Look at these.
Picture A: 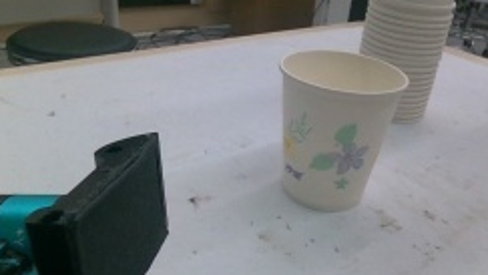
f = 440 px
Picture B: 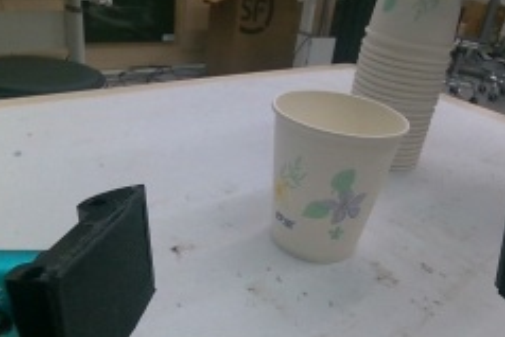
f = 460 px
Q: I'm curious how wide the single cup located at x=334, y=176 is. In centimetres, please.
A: 5.8
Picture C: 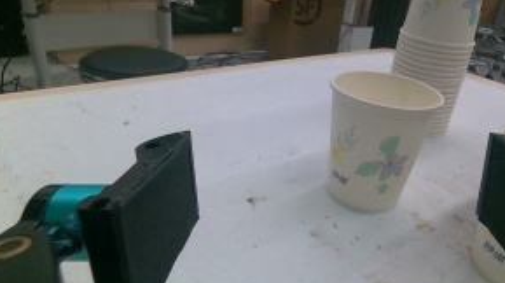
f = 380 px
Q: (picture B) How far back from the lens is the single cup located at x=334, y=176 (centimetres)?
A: 22.9
